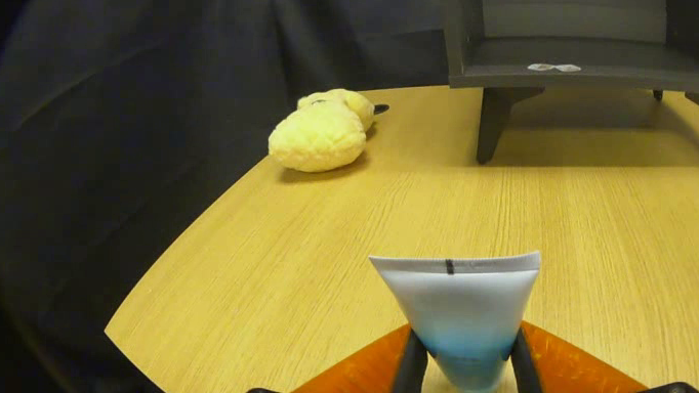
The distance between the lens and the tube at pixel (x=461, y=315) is 3.7 in.
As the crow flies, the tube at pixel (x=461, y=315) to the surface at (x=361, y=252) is 6.9 in.
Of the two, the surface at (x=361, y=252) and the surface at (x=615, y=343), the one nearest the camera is the surface at (x=615, y=343).
